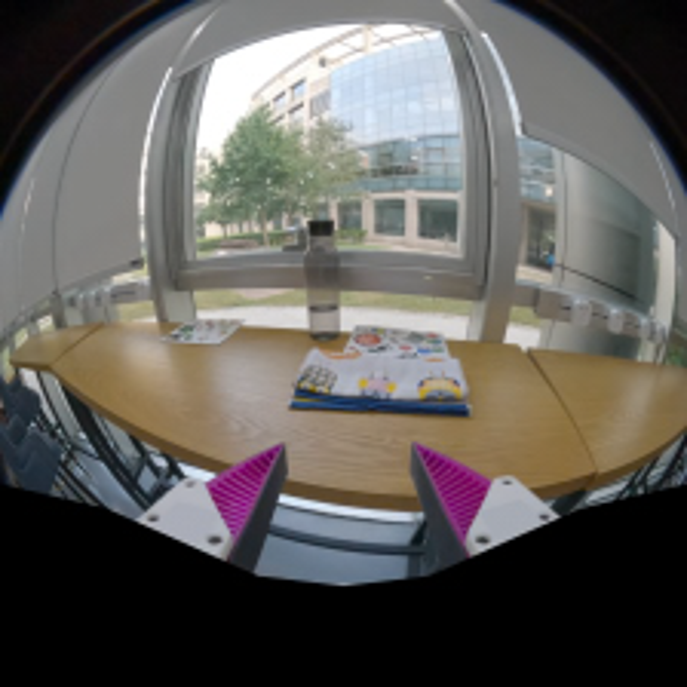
| the point at (415,338)-the wooden table @ (216,400) closer to camera | the wooden table @ (216,400) |
| farther one between the point at (387,203) and the point at (360,446) | the point at (387,203) |
| range to the point at (467,366) | 0.473 m |
| distance from camera to the point at (203,397) | 0.392 m |
| 3D dist the wooden table @ (216,400) to the point at (387,203) | 0.563 m |
